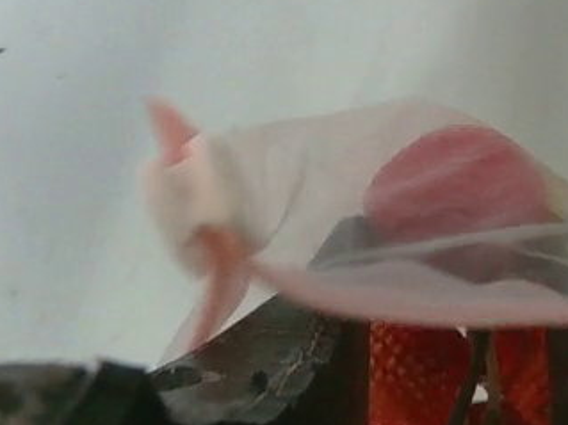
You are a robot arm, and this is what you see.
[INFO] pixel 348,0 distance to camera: 0.425 m
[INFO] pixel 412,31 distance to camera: 0.402 m
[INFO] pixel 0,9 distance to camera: 0.540 m
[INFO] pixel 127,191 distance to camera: 0.457 m
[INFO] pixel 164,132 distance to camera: 0.439 m
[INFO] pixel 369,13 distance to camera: 0.417 m
